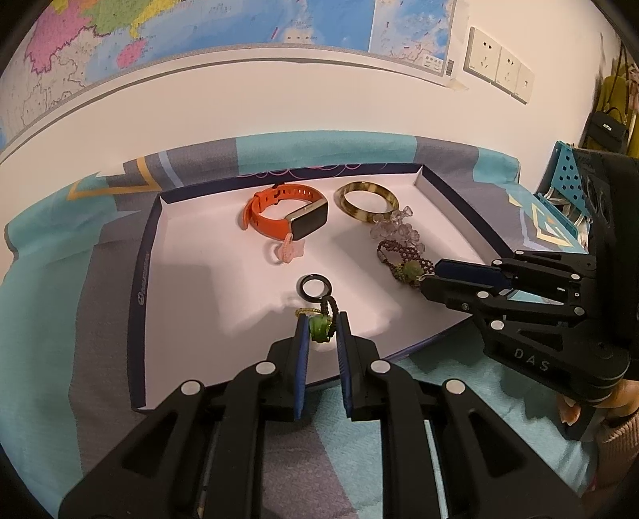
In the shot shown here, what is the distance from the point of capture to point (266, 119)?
0.825 feet

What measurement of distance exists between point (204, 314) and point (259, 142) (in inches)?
7.99

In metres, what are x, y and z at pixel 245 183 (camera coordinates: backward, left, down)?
(-0.216, 0.071, -0.069)

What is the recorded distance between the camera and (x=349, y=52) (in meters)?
0.22

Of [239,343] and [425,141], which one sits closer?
[239,343]

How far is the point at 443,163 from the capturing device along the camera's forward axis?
358mm

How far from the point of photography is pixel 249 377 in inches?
2.77

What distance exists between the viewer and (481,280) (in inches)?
5.64

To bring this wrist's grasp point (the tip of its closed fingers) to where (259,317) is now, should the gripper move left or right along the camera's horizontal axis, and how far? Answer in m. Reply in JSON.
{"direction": "left", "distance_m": 0.039}

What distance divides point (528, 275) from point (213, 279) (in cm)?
22.5

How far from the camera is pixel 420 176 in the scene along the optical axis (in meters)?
0.28

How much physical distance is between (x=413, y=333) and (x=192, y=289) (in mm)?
157

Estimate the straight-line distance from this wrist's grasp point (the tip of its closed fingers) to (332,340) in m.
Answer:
0.02

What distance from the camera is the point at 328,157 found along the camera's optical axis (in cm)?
29.1

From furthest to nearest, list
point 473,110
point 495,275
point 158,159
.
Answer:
point 473,110 > point 158,159 > point 495,275

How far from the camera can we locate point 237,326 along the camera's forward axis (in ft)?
0.47

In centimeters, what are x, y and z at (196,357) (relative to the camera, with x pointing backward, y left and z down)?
(-12.6, 7.5, 6.0)

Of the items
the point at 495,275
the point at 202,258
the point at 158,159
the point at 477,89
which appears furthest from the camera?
the point at 477,89

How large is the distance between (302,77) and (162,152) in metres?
0.18

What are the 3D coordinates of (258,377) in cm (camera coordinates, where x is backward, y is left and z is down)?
(-7.0, 2.0, 3.8)

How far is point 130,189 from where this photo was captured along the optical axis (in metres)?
0.22

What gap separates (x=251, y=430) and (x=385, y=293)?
0.14 meters

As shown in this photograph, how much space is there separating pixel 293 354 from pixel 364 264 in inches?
4.66

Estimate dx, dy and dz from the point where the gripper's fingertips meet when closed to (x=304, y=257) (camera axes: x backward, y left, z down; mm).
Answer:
(-59, 13, -35)

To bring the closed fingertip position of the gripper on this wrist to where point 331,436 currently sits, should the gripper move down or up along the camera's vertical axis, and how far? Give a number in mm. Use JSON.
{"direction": "down", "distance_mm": 61}

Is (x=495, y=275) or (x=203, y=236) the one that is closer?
(x=495, y=275)

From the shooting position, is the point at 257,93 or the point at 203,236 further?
the point at 257,93
